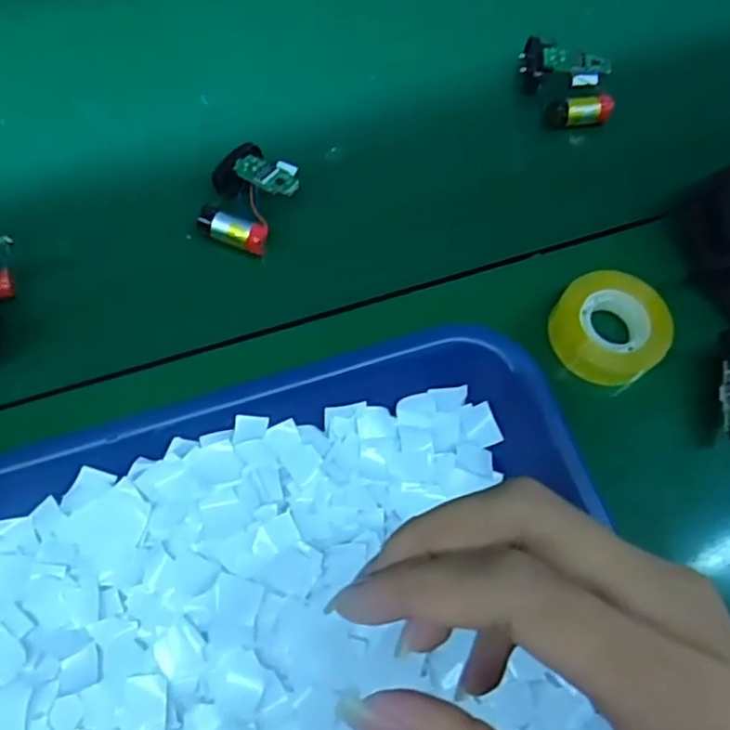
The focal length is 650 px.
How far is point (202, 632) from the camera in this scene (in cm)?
25.1

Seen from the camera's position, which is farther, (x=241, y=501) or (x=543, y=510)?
(x=241, y=501)

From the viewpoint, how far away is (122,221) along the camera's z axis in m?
0.35

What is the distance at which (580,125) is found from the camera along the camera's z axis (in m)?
0.39

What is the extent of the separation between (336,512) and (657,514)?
17.7 cm

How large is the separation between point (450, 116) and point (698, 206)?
0.15 m

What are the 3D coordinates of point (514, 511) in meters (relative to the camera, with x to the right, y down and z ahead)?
(0.037, 0.037, 0.163)

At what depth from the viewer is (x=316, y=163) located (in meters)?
0.37

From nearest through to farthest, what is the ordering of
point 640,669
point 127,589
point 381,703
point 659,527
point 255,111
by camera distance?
point 640,669 < point 381,703 < point 127,589 < point 659,527 < point 255,111

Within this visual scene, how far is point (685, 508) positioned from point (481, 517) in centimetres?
21.8

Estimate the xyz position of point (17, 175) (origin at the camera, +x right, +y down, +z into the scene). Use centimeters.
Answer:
(-18.9, -10.3, 35.2)

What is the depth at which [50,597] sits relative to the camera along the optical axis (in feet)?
0.88

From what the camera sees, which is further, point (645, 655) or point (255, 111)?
point (255, 111)

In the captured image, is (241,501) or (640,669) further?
(241,501)

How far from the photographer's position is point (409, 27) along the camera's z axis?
41.4cm

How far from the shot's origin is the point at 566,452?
0.28 meters

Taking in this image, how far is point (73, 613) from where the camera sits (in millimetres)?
264

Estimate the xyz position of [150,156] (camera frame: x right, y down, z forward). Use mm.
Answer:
(-120, -117, 365)

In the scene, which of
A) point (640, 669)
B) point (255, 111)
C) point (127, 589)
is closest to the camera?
point (640, 669)

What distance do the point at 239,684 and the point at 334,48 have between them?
35.8 centimetres

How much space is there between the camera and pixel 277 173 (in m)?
0.34

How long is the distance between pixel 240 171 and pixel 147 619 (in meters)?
0.22

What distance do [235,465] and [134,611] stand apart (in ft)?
0.23
